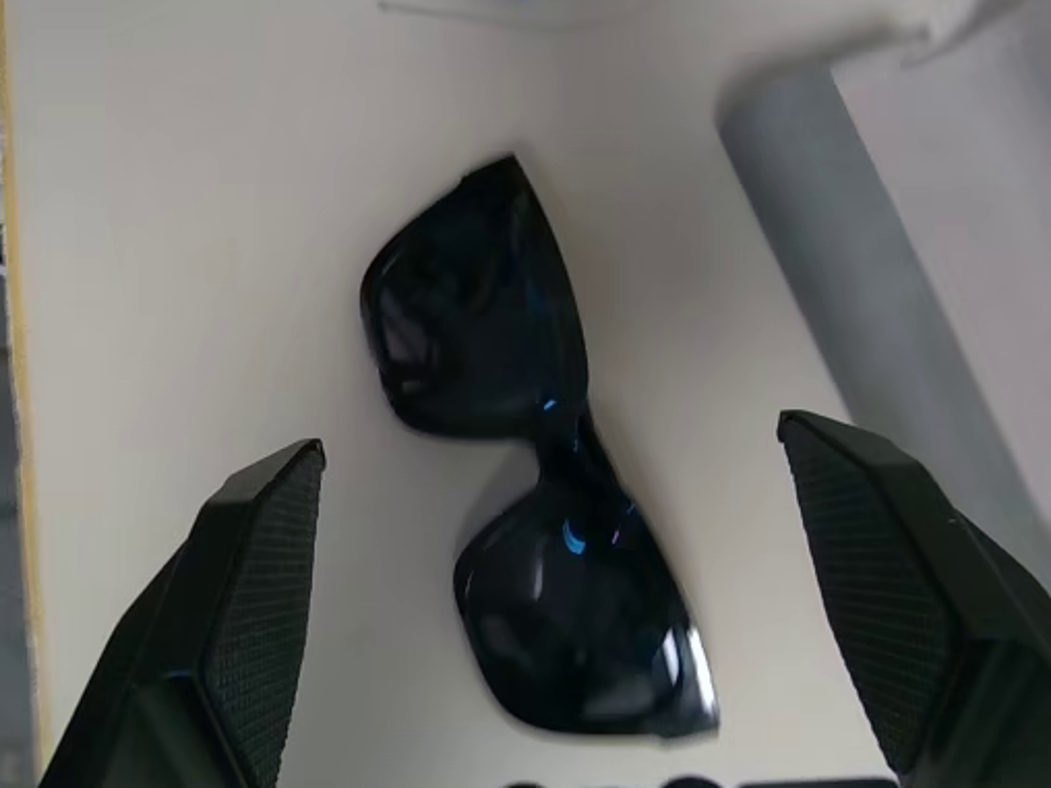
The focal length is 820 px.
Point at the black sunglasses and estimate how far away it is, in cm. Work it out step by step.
Position in the image: (472, 323)
Edge pixels: (428, 210), (618, 733)
Apparent size = sqrt((618 - 428)^2 + (733 - 210)^2) = 556 px
True size ≈ 12.8 cm
Distance from the camera = focal length * true size / apparent size = 820 * 12.8 / 556 = 18.9 cm
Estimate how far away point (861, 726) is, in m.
0.199
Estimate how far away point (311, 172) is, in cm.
21.1
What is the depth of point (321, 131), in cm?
21.3
